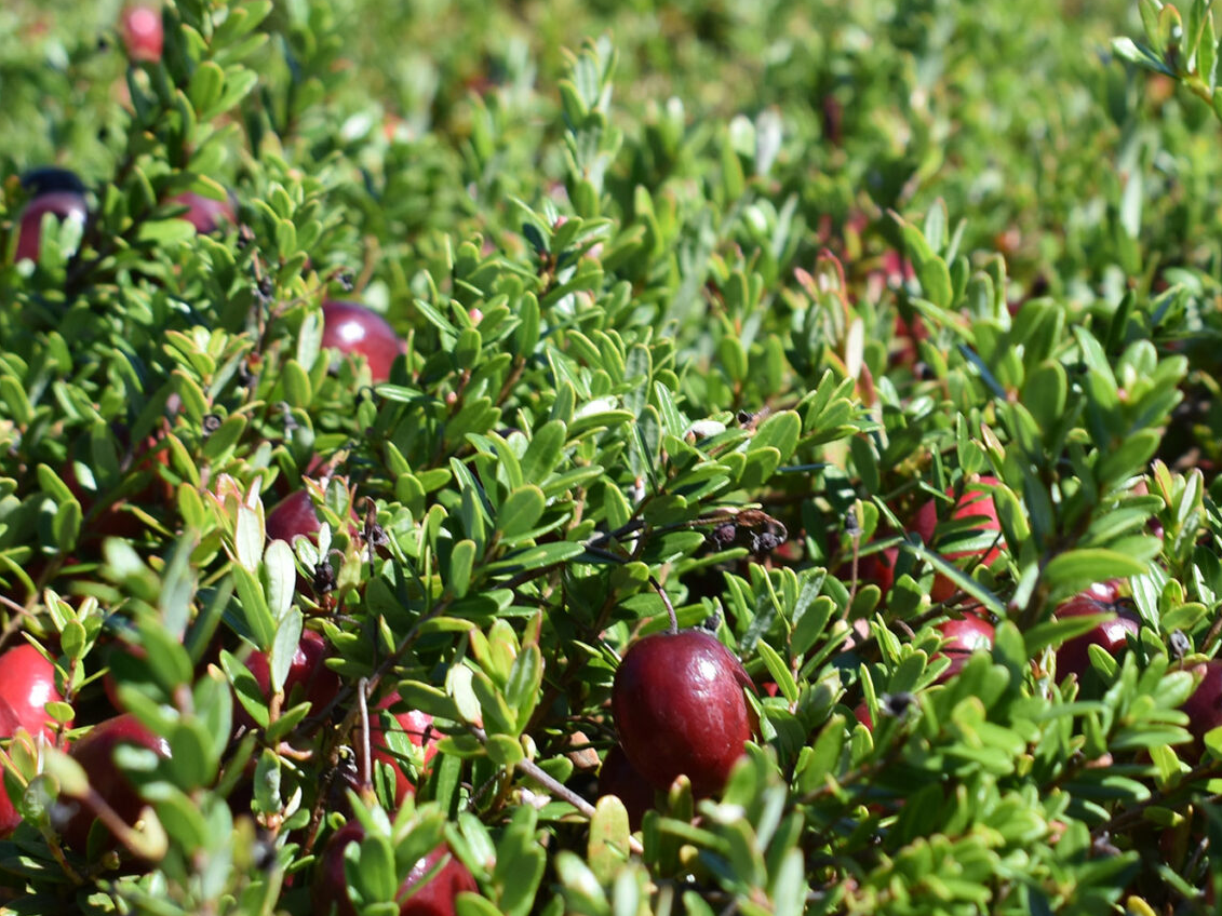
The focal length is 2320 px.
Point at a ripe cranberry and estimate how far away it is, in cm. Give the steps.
Location: (682, 710)
Endpoints: (662, 635), (707, 796)
Size in pixels = √((707 − 662)² + (796 − 635)²) = 167 px
Real size ≈ 1.8 cm
Distance = focal length × real size / size in pixels = 2320 × 1.8 / 167 = 25.0 cm
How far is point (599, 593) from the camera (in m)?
0.28
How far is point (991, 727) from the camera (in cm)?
23.0
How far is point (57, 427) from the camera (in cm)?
32.3
